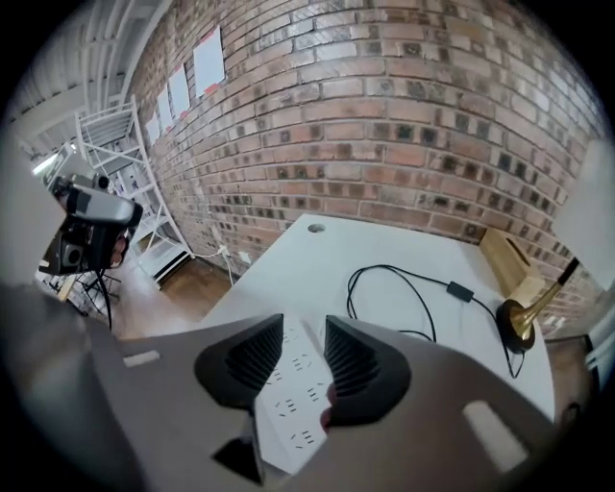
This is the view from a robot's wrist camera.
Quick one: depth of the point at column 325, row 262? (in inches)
13.8

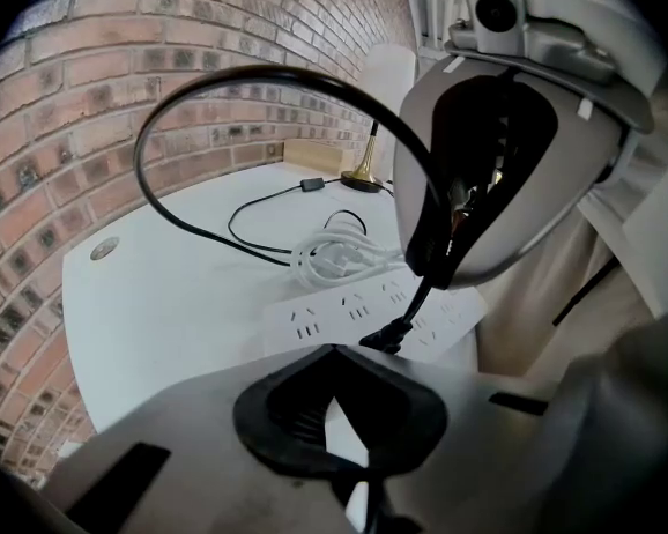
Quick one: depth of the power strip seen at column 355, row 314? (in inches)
5.3

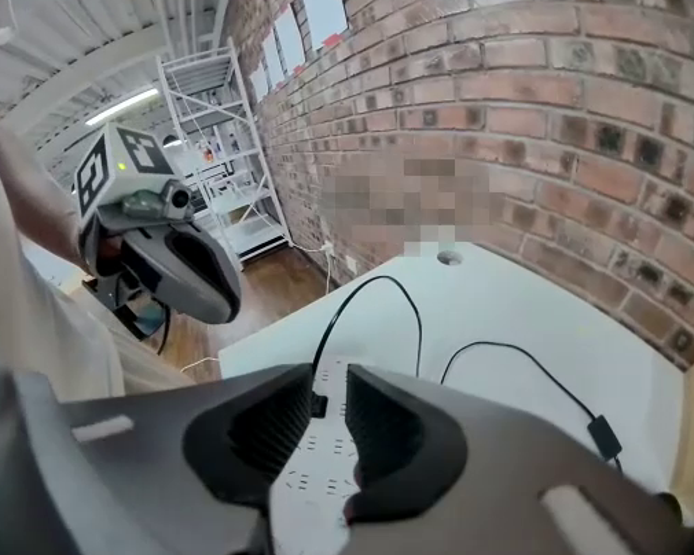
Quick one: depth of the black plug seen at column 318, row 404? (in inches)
8.8

